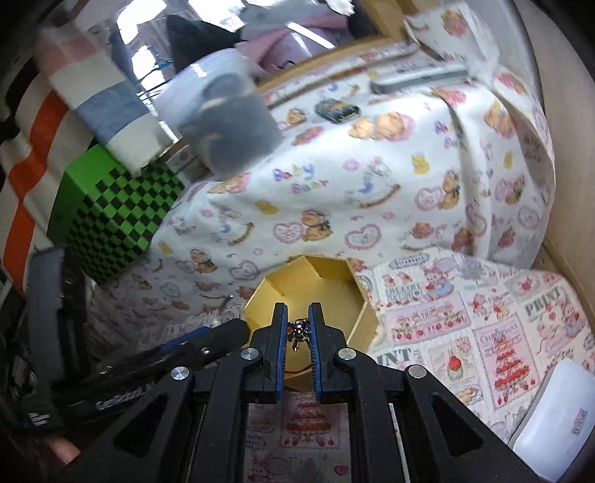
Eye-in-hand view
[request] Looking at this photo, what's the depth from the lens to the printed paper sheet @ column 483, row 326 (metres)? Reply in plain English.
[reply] The camera is 0.134 meters from the printed paper sheet @ column 483, row 326.
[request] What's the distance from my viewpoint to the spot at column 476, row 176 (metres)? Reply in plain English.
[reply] About 0.134 meters from the camera.
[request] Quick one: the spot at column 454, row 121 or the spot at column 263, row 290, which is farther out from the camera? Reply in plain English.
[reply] Probably the spot at column 263, row 290.
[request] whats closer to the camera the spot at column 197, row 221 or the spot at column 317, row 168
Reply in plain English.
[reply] The spot at column 317, row 168.
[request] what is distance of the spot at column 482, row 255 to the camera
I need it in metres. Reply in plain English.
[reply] 0.177 meters.
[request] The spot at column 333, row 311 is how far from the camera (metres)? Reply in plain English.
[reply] 0.213 meters or so.
